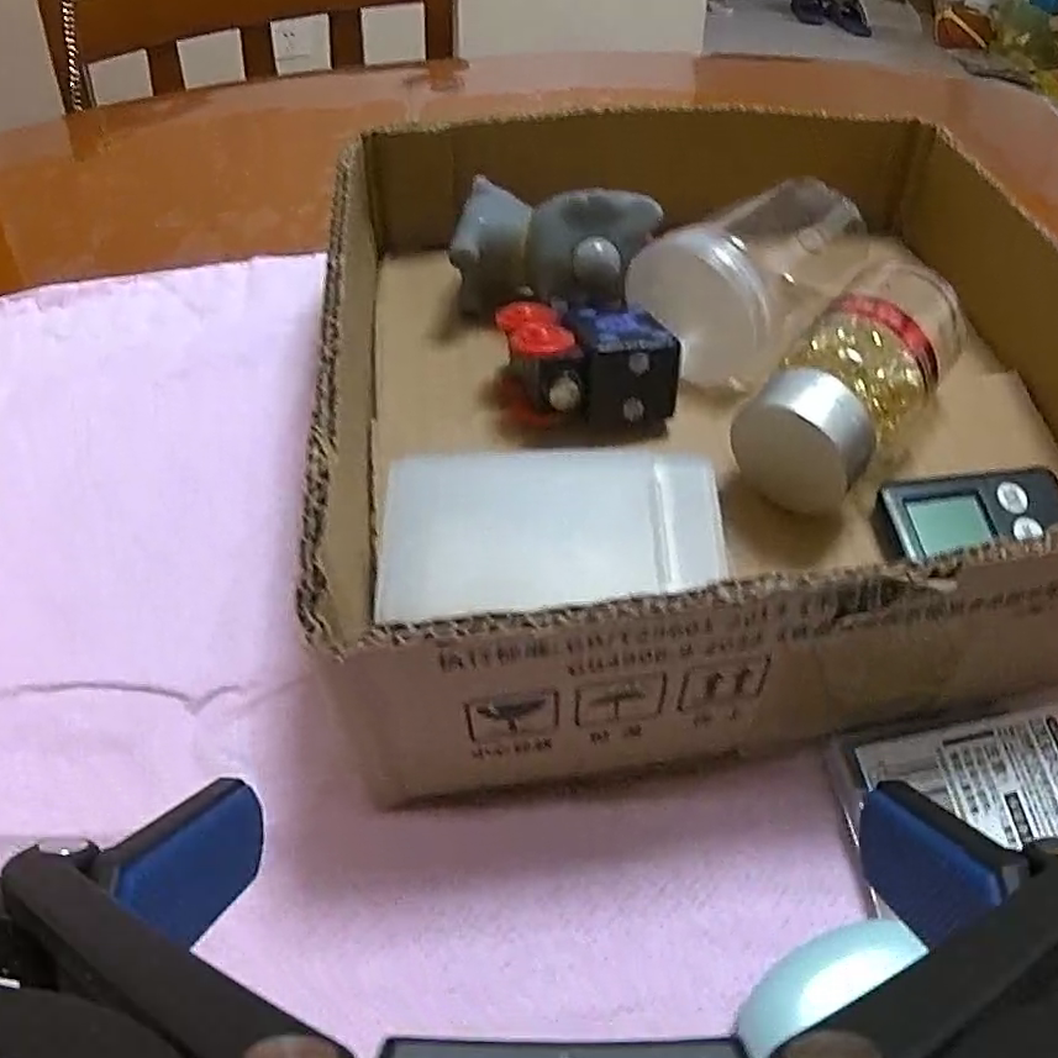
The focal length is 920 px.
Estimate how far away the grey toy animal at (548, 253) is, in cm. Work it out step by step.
Physical span ≈ 6.2 cm
Edges: (449, 245), (629, 261)
Apparent span = √((629 − 449)² + (261 − 245)²) = 181 px
Distance from the camera = focal length × physical span / apparent span = 920 × 6.2 / 181 = 31.5 cm
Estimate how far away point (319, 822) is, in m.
0.225
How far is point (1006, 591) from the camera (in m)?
0.194
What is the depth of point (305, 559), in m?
0.181
